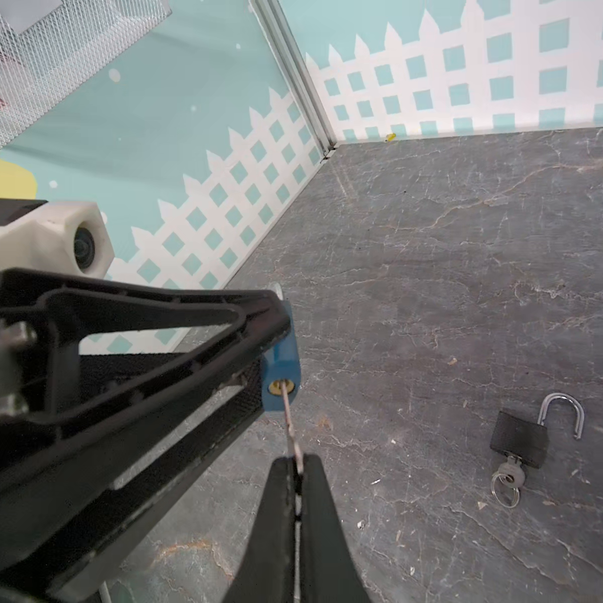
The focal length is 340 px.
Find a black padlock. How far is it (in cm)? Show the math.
Location: (521, 440)
Endpoints: (515, 456), (527, 421)
Size in pixels = √((527 - 515)² + (456 - 421)²) = 37 px
Real size ≈ 2.6 cm
Distance = focal length × real size / size in pixels = 340 × 2.6 / 37 = 23.9 cm
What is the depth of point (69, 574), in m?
0.08
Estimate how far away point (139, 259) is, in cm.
56.4
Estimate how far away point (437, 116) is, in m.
0.57
